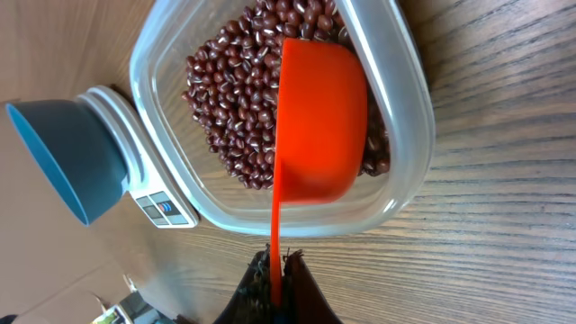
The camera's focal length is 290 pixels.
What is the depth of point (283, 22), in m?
0.135
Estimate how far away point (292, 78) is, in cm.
10.1
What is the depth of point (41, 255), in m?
0.900
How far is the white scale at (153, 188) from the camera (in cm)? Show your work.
True span ≈ 21.4 cm
Edges: (92, 88), (176, 227)
Span in pixels = √((176 - 92)² + (227 - 88)²) = 162 px
Distance = focal length · true span / span in pixels = 290 · 21.4 / 162 = 38.3 cm
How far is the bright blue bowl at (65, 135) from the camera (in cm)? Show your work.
True span ≈ 13.9 cm
Edges: (42, 101), (112, 205)
Span in pixels = √((112 - 42)² + (205 - 101)²) = 125 px
Distance = focal length · true span / span in pixels = 290 · 13.9 / 125 = 32.2 cm
